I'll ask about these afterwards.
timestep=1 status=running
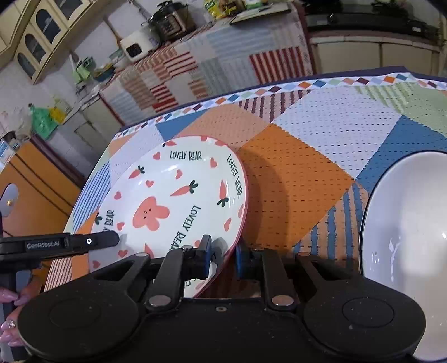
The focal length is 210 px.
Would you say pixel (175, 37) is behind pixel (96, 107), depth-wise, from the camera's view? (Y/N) N
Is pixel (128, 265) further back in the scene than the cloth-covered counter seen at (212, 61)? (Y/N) N
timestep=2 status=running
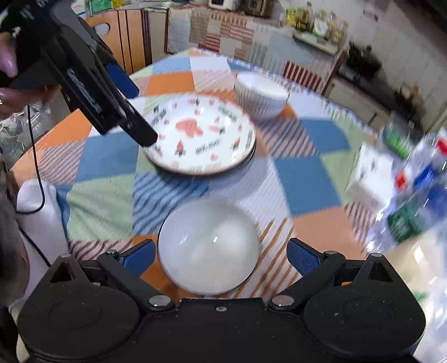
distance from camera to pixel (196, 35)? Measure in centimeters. 125.7 centimeters
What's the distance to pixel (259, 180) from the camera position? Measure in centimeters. 36.0 centimeters
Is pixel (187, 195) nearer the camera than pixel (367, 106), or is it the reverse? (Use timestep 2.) Pixel (187, 195)
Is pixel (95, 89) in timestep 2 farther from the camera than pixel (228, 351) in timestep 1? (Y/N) Y
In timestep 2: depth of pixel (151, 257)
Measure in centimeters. 11.8 centimeters
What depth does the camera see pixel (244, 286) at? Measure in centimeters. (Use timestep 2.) 26.2 centimeters
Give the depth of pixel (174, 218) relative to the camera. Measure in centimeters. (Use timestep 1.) 19.7 centimeters
